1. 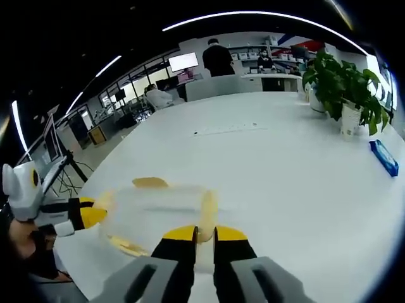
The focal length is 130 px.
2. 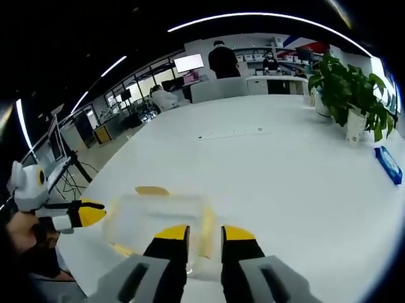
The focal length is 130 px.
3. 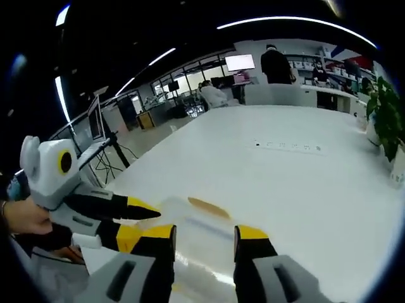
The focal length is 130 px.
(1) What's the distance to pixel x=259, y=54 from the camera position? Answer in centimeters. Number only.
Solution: 289
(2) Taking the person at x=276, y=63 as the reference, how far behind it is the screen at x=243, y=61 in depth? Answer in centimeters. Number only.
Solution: 65
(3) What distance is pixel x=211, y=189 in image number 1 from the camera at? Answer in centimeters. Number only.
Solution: 26
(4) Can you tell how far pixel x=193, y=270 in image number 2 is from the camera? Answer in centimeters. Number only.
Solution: 15
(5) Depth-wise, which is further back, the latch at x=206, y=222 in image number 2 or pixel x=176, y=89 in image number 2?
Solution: pixel x=176, y=89 in image number 2
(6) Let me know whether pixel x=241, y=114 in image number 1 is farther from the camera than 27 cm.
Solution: yes
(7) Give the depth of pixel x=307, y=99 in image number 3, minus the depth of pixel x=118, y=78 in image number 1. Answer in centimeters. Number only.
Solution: -219
